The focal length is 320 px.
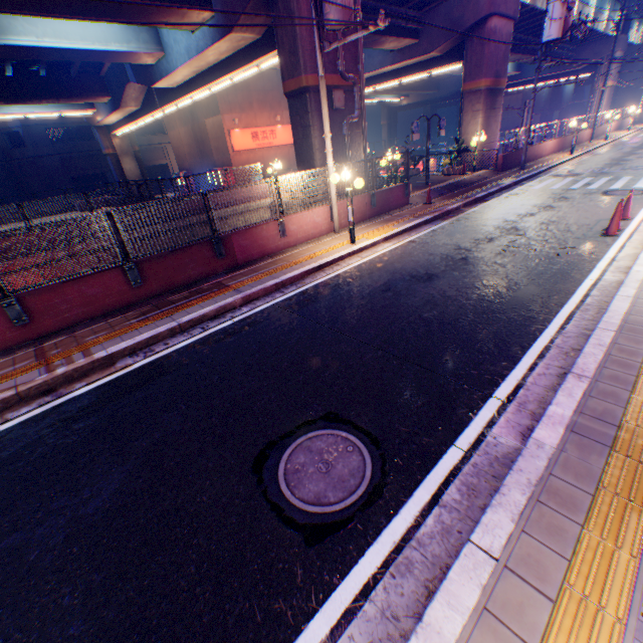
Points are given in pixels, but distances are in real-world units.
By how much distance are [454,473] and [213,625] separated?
2.51 meters

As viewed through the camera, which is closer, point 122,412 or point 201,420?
point 201,420

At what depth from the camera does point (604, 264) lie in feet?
23.9

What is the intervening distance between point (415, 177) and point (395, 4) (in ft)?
30.3

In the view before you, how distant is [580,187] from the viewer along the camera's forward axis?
14.8 meters

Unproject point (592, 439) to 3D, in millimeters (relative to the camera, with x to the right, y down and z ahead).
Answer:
(2745, 1197, 3260)

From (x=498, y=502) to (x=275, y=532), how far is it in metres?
2.05

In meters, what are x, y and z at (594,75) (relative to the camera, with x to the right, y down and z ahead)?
(32.16, -28.96, 37.91)

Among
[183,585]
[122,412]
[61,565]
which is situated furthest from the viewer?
[122,412]

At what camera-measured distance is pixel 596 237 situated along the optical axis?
885 centimetres

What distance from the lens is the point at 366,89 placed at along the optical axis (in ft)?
85.1

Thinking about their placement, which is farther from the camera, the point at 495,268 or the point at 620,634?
the point at 495,268

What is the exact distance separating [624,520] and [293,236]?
9.97m

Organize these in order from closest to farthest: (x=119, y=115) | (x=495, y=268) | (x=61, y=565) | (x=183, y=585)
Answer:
(x=183, y=585), (x=61, y=565), (x=495, y=268), (x=119, y=115)

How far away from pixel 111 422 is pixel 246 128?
2912 cm

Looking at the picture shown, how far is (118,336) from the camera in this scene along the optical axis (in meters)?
6.67

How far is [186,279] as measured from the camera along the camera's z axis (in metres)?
8.79

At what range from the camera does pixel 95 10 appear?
10.9 m

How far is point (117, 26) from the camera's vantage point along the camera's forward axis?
14.6 metres

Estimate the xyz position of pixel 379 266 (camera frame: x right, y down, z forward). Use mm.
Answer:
(1610, -1526, 8961)

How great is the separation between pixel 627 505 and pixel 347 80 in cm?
1415

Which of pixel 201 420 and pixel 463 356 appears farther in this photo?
pixel 463 356

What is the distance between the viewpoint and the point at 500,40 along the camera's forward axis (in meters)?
18.8
